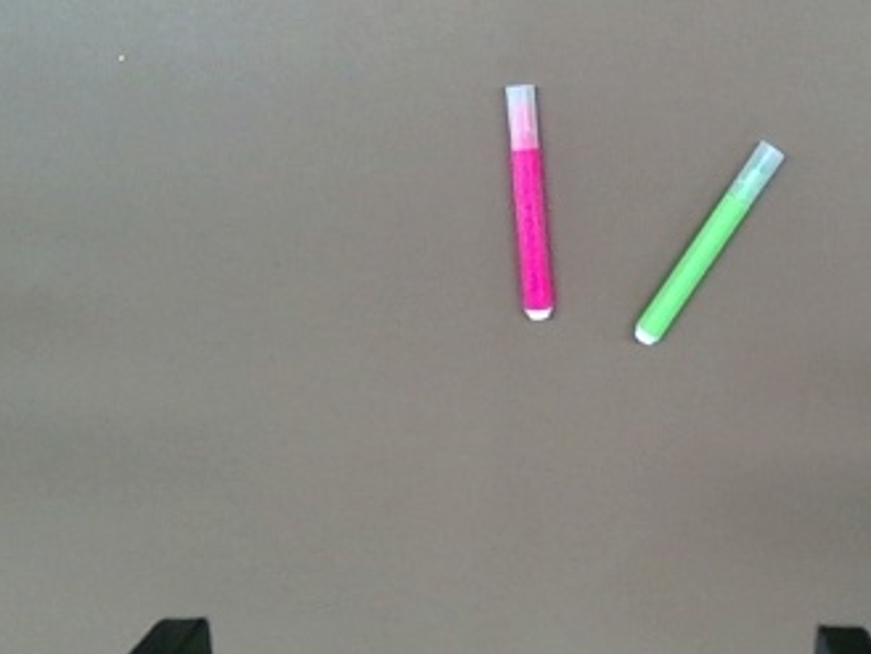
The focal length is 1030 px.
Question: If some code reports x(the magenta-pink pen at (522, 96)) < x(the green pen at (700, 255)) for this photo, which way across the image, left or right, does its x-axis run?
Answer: Right.

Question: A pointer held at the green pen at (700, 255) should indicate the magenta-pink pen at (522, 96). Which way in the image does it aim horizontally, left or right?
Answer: Left.

